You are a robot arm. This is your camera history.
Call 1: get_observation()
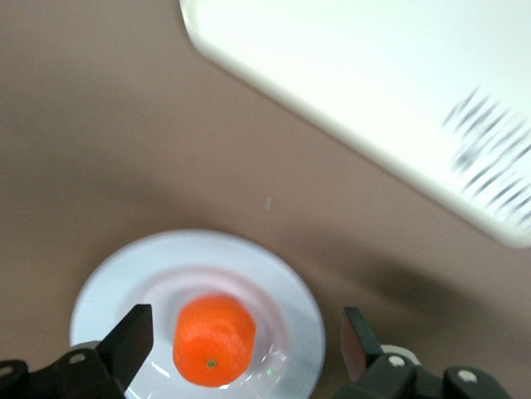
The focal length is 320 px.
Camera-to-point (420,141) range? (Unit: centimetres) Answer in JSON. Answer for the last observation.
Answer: {"result_cm": 27.0}
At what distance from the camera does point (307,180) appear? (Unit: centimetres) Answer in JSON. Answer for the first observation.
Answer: {"result_cm": 27.8}
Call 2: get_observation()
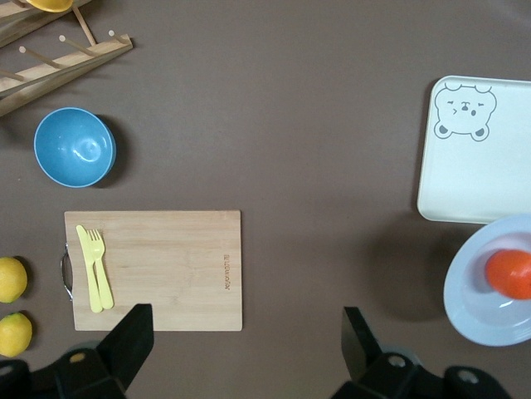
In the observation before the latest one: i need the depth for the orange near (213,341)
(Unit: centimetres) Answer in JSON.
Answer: {"result_cm": 25.5}
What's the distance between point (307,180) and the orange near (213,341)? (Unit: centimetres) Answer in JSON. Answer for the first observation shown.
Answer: {"result_cm": 15.2}
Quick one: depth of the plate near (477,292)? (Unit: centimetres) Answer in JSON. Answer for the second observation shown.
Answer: {"result_cm": 58.4}
